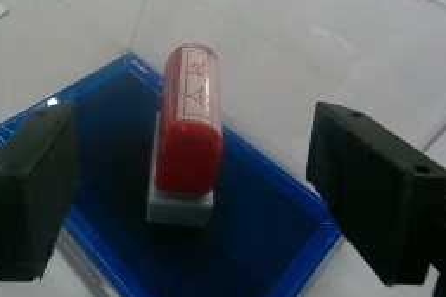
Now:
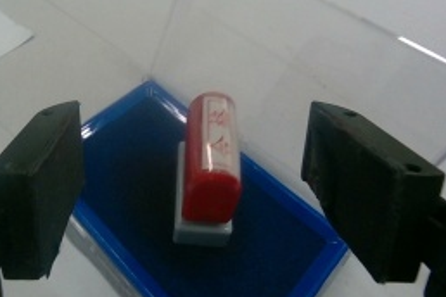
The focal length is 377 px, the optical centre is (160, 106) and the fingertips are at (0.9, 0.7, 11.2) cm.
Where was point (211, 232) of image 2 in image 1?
[189, 206]
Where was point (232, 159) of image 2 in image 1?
[212, 112]
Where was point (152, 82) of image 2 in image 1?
[131, 54]
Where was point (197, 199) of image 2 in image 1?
[172, 161]
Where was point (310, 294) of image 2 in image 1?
[300, 281]
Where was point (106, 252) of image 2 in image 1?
[71, 234]
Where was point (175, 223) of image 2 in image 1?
[148, 198]
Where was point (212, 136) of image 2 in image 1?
[190, 86]
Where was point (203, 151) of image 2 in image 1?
[179, 102]
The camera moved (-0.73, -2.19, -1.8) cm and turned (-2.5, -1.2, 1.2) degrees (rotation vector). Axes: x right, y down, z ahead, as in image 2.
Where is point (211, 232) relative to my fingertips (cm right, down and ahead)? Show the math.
Match in image 1: (189, 206)
Lens distortion: small
With the camera's turn undone = (189, 206) rotated by (2.5, 1.2, -1.2) degrees = (199, 188)
Parallax in y = 188 - 232 = -44 px
Pixels from centre = 188 - 106 = 82 px
Depth = (focal length · move down - pixels from centre · move ahead) / parallax = (377 · (-2.19) - 82 · (-1.8)) / (-44) = (-825.63 - (-147.6)) / (-44) = -678.03 / (-44) = 15.4 cm
Right of the camera = (x - centre x) · depth / focal length = (211 - 160) · 15.4 / 377 = 2.1 cm
Down from the camera = (y - centre y) · depth / focal length = (232 - 106) · 15.4 / 377 = 5.1 cm
From the fingertips = (right, down, depth) - fingertips = (2.1, 5.1, 15.4) - (0.9, 0.7, 11.2) = (1.2, 4.4, 4.2) cm
Would closing now pinch that exact spot? no
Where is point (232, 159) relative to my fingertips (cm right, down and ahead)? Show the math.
Match in image 1: (212, 112)
Lens distortion: small
With the camera's turn undone = (212, 112) rotated by (2.5, 1.2, -1.2) degrees = (220, 94)
Parallax in y = 94 - 159 = -65 px
Pixels from centre = 94 - 106 = -12 px
Depth = (focal length · move down - pixels from centre · move ahead) / parallax = (377 · (-2.19) - (-12) · (-1.8)) / (-65) = (-825.63 - 21.6) / (-65) = -847.23 / (-65) = 13.0 cm
Right of the camera = (x - centre x) · depth / focal length = (232 - 160) · 13.0 / 377 = 2.5 cm
Down from the camera = (y - centre y) · depth / focal length = (159 - 106) · 13.0 / 377 = 1.8 cm
From the fingertips = (right, down, depth) - fingertips = (2.5, 1.8, 13.0) - (0.9, 0.7, 11.2) = (1.6, 1.1, 1.8) cm
Would closing now pinch that exact spot? maybe
